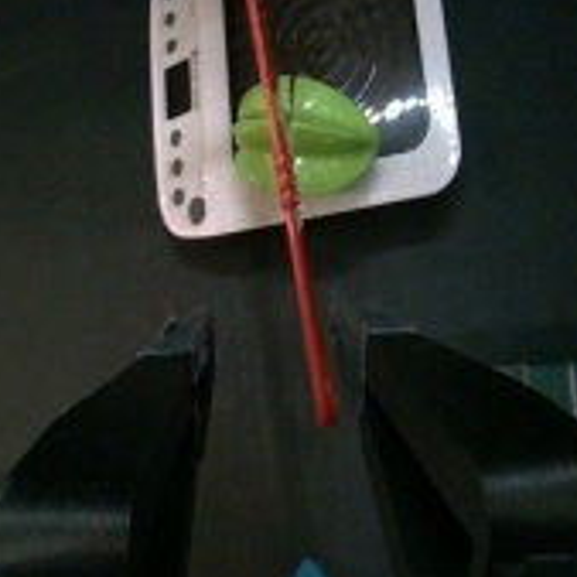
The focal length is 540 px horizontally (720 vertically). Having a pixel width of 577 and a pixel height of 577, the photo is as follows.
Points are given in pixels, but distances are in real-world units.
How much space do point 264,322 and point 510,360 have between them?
13.7 centimetres

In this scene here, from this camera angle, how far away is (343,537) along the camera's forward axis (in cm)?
30.7

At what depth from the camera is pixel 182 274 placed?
1.105 feet

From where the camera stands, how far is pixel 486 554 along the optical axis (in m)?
0.08

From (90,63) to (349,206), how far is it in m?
0.21

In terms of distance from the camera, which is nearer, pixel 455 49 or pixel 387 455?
pixel 387 455

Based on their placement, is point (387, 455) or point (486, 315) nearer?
point (387, 455)

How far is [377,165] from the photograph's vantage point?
0.29 meters

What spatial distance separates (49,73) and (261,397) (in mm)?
232

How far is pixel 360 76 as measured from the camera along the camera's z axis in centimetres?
30.1

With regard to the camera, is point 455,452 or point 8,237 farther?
point 8,237

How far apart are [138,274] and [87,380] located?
61 mm

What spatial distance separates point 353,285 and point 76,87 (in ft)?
0.72

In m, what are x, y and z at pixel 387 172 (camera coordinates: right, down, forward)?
(0.053, -0.047, 0.292)

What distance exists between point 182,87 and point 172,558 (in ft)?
0.84

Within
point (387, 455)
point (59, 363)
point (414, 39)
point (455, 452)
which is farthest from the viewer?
point (59, 363)

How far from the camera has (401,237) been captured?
31.6 centimetres

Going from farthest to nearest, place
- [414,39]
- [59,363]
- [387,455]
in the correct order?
[59,363] > [414,39] > [387,455]

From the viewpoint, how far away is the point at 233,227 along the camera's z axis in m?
0.31

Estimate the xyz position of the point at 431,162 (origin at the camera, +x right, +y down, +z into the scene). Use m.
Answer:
(0.076, -0.050, 0.288)

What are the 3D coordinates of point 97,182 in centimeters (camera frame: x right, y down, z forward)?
(-13.0, -5.4, 35.4)

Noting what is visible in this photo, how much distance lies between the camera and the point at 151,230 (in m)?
0.34

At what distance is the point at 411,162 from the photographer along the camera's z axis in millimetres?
290
